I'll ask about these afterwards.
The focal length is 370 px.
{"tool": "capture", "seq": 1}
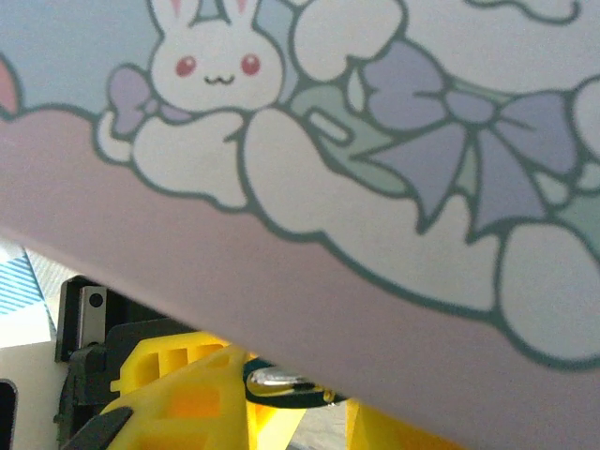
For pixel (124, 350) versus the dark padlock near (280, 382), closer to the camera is the dark padlock near (280, 382).
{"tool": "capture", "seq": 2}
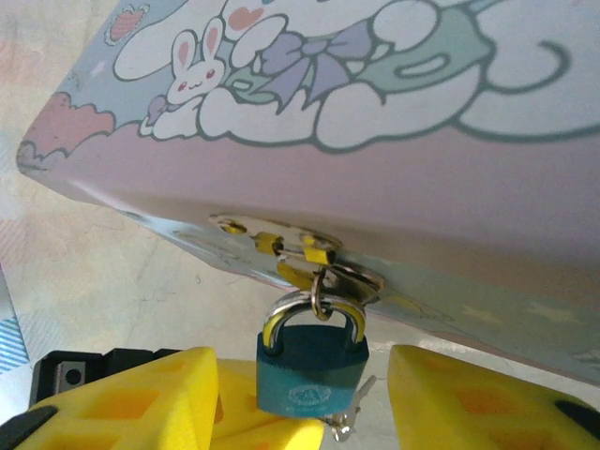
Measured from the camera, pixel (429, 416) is 6.6 cm away.
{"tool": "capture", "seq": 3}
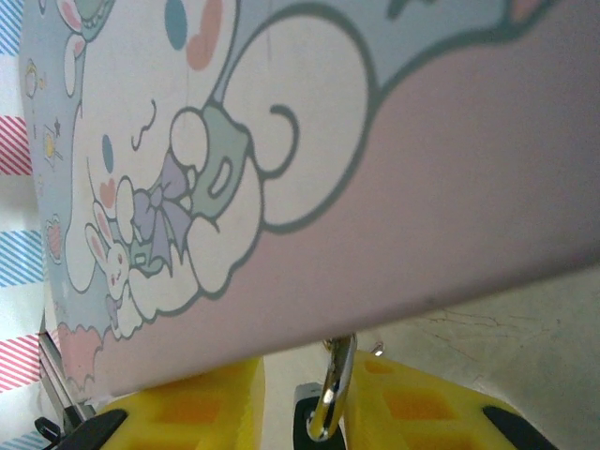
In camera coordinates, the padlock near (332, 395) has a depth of 8.0 cm.
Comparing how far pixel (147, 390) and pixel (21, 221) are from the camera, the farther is pixel (21, 221).
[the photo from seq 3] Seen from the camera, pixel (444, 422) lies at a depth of 5.8 cm.
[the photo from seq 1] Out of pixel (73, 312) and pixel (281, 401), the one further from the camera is pixel (73, 312).
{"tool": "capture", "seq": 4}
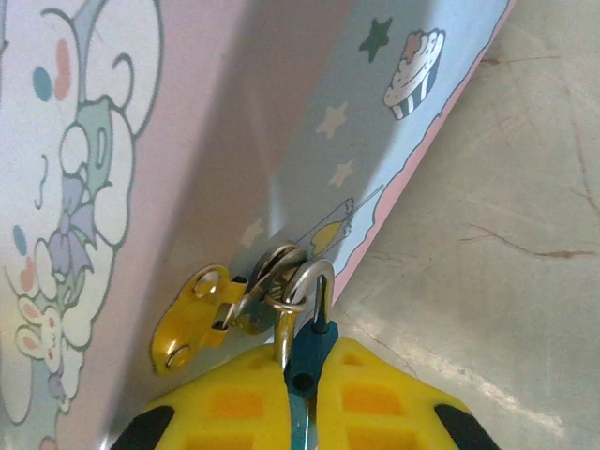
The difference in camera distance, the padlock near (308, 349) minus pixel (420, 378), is -3.5 cm.
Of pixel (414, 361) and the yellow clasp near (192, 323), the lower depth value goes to the yellow clasp near (192, 323).
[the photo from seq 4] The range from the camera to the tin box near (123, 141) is 5.1 cm.
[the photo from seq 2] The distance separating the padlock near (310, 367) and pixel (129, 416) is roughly 3.8 cm.
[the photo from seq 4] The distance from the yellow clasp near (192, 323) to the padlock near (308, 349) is 3.1 cm.
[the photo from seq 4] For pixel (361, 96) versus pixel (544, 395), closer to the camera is pixel (361, 96).
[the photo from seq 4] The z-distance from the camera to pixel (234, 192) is 5.5 cm.
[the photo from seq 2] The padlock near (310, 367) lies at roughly 8.1 cm from the camera.
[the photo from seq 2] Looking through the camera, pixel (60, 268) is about 44.7 cm away.
